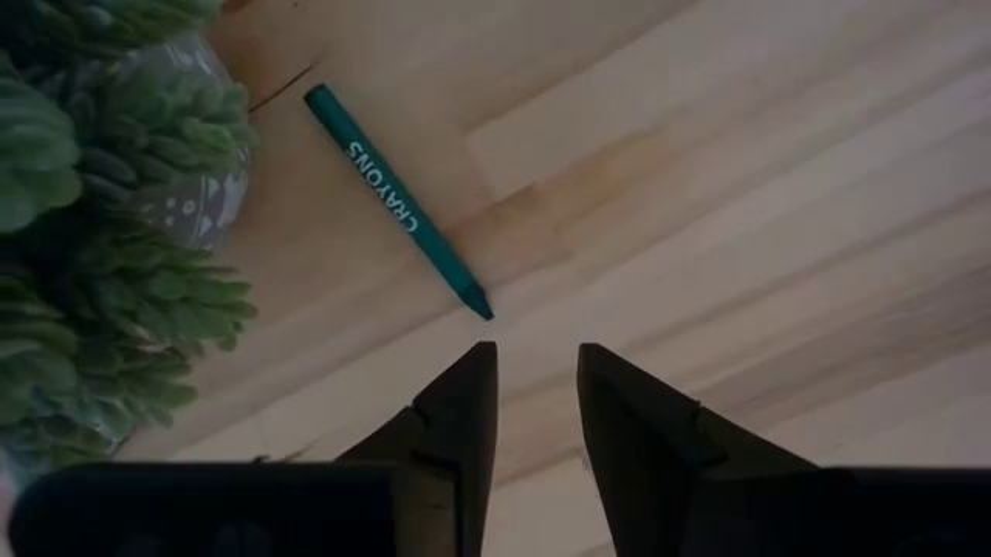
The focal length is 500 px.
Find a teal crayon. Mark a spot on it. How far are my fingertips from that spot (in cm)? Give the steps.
Where the fingertips would meet: pixel (545, 370), depth ≈ 11.0 cm
Teal crayon: pixel (400, 200), depth ≈ 15.5 cm
Ahead = object depth − fingertip depth = 15.5 − 11.0 = 4.5 cm
Right of the fingertips ≈ -4.0 cm
Down from the fingertips ≈ -4.5 cm
Distance = √(ahead² + right² + down²) = √(4.5² + (-4.0)² + (-4.5)²) = 7.5 cm
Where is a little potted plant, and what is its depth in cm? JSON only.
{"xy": [93, 217], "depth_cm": 7.8}
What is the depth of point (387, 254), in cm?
16.4
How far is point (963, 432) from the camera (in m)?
0.182
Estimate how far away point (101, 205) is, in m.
0.078
